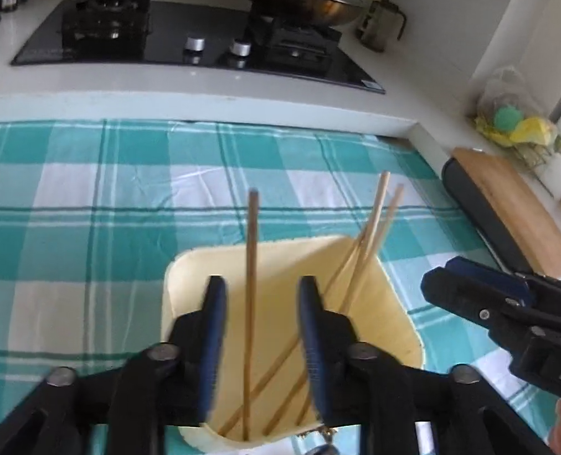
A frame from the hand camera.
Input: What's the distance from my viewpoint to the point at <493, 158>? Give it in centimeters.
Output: 63.7
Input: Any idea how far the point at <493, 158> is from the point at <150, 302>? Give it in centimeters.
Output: 71.3
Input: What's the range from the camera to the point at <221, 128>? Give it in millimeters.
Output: 508
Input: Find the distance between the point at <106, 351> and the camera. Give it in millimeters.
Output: 262
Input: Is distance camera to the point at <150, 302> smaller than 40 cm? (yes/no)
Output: Yes.
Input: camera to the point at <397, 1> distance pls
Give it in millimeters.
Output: 899
